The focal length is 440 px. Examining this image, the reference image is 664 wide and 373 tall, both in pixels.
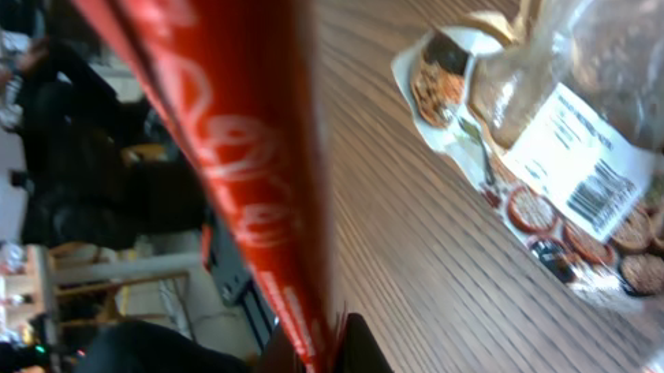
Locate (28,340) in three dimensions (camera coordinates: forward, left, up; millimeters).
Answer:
(1148, 788, -401)

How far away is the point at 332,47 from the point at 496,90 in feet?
0.495

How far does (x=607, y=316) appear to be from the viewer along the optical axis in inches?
7.15

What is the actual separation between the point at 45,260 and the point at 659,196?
144.4 centimetres

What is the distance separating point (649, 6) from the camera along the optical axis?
0.144 metres

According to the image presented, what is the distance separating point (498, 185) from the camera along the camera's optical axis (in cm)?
18.9

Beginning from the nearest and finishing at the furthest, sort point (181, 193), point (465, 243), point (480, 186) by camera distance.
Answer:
point (480, 186), point (465, 243), point (181, 193)

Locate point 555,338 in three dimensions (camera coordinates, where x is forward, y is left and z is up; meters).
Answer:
(0.197, -0.099, -0.067)

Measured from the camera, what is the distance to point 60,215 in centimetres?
29.3

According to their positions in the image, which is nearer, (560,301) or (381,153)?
(560,301)

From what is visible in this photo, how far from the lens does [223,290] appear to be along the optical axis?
1.189ft

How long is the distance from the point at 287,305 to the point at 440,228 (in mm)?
190

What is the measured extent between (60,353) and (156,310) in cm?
88.4

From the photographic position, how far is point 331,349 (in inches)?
2.85

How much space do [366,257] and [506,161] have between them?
125 millimetres

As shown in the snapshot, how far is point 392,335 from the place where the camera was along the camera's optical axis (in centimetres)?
27.0

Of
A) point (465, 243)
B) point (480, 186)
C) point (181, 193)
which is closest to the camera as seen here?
point (480, 186)

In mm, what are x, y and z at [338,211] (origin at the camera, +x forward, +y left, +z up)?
(304, -4, -17)

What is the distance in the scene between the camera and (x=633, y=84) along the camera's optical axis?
0.147 meters

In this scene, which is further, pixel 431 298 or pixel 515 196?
pixel 431 298

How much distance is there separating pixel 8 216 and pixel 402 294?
25.3 cm

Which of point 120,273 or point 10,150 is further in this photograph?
point 120,273

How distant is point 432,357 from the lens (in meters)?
0.248
